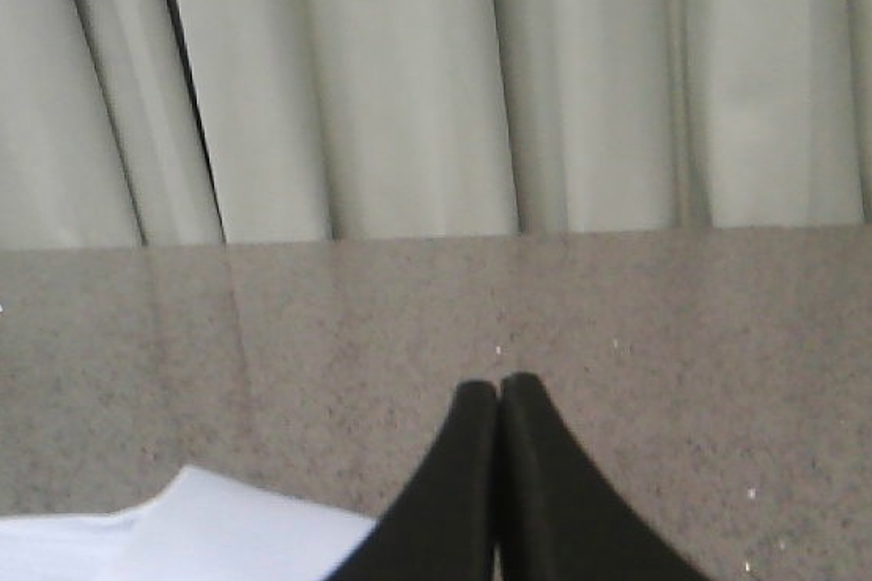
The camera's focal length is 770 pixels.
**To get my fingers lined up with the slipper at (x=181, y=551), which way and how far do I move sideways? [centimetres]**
left by 10.4 cm

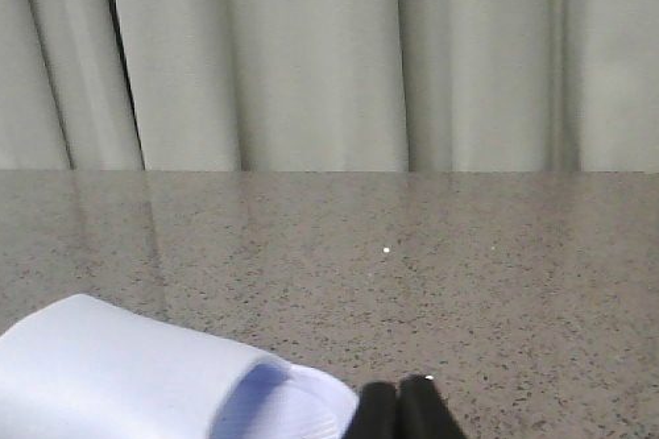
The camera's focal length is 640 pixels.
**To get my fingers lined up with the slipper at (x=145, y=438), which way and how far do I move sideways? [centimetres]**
left by 7.8 cm

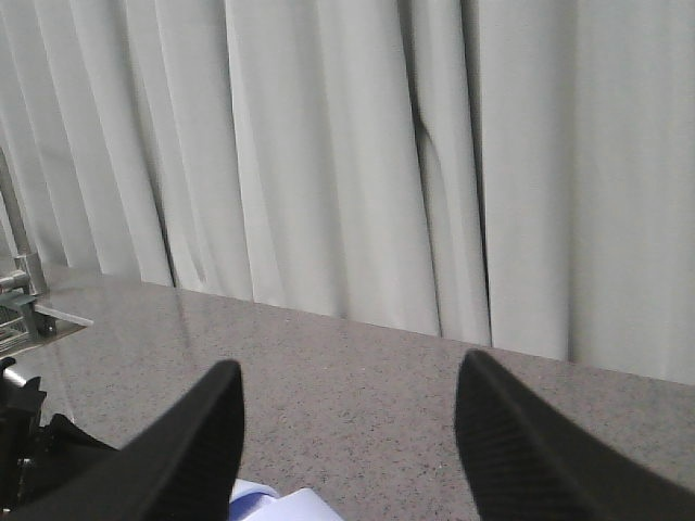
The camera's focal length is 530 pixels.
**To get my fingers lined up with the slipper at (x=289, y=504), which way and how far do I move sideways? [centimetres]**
left by 3.1 cm

